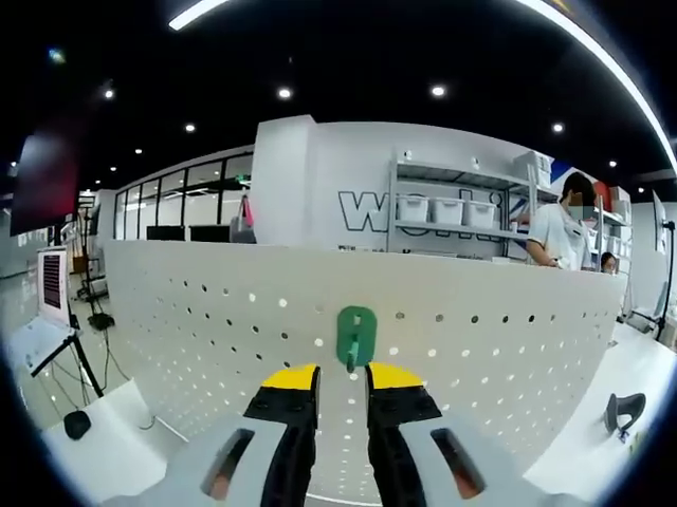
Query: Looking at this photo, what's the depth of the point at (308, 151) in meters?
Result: 2.37
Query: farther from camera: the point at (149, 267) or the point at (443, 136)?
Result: point at (443, 136)
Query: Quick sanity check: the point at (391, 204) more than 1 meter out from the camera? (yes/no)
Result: Yes
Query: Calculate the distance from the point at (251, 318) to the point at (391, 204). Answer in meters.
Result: 1.84
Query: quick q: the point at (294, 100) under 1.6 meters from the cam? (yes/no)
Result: No
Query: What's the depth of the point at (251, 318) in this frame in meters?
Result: 0.15
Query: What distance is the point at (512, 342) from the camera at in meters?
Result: 0.12
